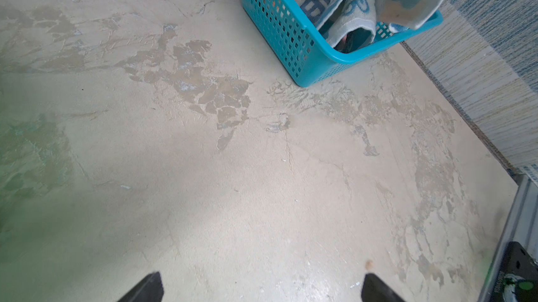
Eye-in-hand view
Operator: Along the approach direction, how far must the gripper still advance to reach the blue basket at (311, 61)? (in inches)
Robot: 9.7 in
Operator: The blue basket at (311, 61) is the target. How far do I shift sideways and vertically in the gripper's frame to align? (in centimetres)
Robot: Right by 7.1 cm; up by 5.0 cm
